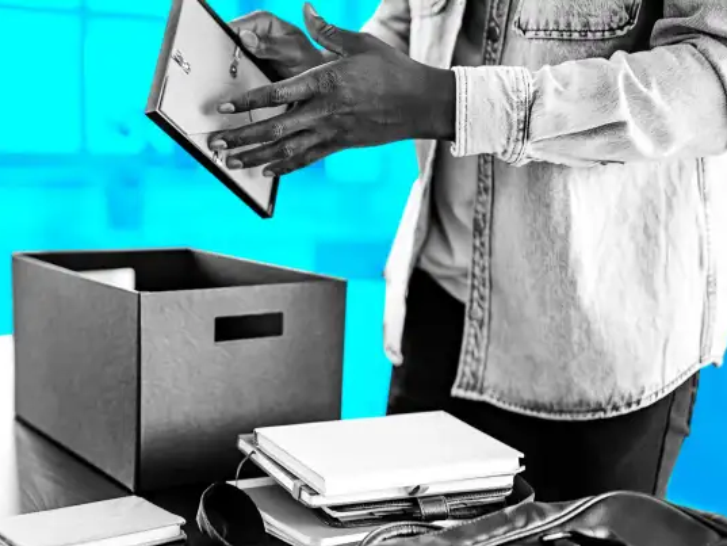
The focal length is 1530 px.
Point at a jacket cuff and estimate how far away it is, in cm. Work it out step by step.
Location: (493, 111)
Edges: (492, 153), (493, 65)
Size in the image = √((493 - 492)² + (153 - 65)²) = 88 px
True size ≈ 10.4 cm
Distance from the camera = focal length · true size / size in the image = 1530 · 10.4 / 88 = 180.8 cm
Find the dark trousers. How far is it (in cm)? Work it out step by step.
Location: (531, 435)
Edges: (401, 346), (669, 476)
Size in the image = √((669 - 401)² + (476 - 346)²) = 298 px
True size ≈ 40.3 cm
Distance from the camera = focal length · true size / size in the image = 1530 · 40.3 / 298 = 206.9 cm
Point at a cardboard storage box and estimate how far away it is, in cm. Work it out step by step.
Location: (171, 355)
Edges: (16, 358), (341, 355)
Size in the image = √((341 - 16)² + (358 - 355)²) = 325 px
True size ≈ 38.1 cm
Distance from the camera = focal length · true size / size in the image = 1530 · 38.1 / 325 = 179.4 cm
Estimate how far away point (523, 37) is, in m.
2.007
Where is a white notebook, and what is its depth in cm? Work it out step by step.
Location: (366, 496)
Edges: (236, 445), (512, 485)
Size in the image = √((512 - 236)² + (485 - 445)²) = 279 px
True size ≈ 28.6 cm
Distance from the camera = focal length · true size / size in the image = 1530 · 28.6 / 279 = 156.8 cm
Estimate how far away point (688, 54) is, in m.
1.796
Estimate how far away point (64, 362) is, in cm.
186.8
